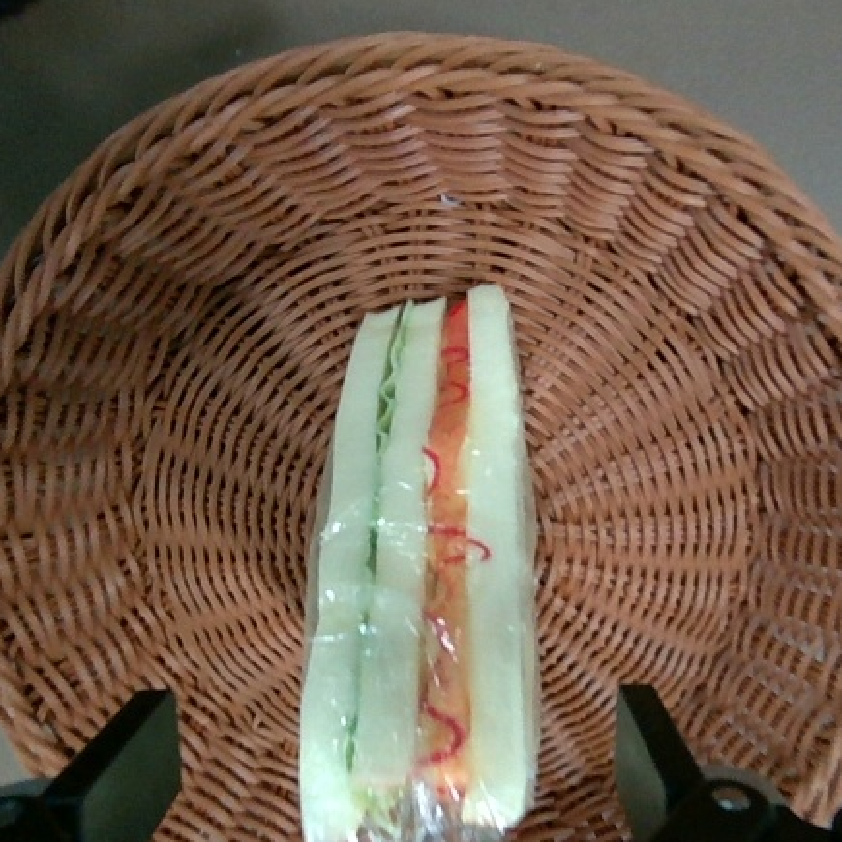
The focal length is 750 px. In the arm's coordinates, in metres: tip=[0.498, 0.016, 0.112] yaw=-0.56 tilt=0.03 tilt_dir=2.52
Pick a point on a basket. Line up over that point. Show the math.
Basket: pixel (728, 473)
Going straight down, the gripper lands at: (445, 702)
Error right in the image ~ 0.087 m
Error up in the image ~ 0.032 m
Image right, in the arm's axes = (cos(yaw), sin(yaw)) = (cos(-0.56), sin(-0.56)) = (0.847, -0.531)
Image up, in the arm's axes = (-sin(yaw), cos(yaw)) = (0.531, 0.847)
Move = error right * image right + error up * image up = 0.087 * (0.847, -0.531) + 0.032 * (0.531, 0.847) = (0.091, -0.019) m
New position = tip + move = (0.498, 0.016) + (0.091, -0.019) = (0.589, -0.003) m
Distance to move = sqrt(0.091**2 + (-0.019)**2) = 0.093 m
Lined up before the move (within 0.02 m)? 0.093 >= 0.02, so no
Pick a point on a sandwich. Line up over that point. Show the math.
Sandwich: pixel (424, 570)
Going straight down, the gripper lands at: (445, 702)
Error right in the image ~ -0.005 m
Error up in the image ~ 0.025 m
Image right, in the arm's axes = (cos(yaw), sin(yaw)) = (cos(-0.56), sin(-0.56)) = (0.847, -0.531)
Image up, in the arm's axes = (-sin(yaw), cos(yaw)) = (0.531, 0.847)
Move = error right * image right + error up * image up = -0.005 * (0.847, -0.531) + 0.025 * (0.531, 0.847) = (0.009, 0.024) m
New position = tip + move = (0.498, 0.016) + (0.009, 0.024) = (0.507, 0.040) m
Distance to move = sqrt(0.009**2 + 0.024**2) = 0.026 m
Lined up before the move (within 0.02 m)? 0.026 >= 0.02, so no
